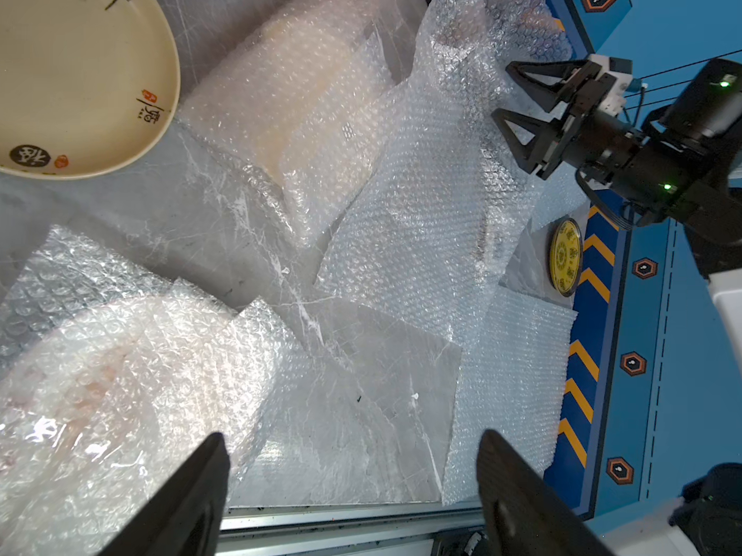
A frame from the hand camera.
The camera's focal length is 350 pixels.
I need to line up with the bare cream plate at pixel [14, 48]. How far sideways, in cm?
I need to move sideways to line up with the bare cream plate at pixel [14, 48], and the move is 20.3cm to the left.
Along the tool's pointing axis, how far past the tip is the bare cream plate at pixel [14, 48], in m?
Ignoring sideways offset, the bare cream plate at pixel [14, 48] is ahead of the fingertips along the gripper's pointing direction by 0.176m.
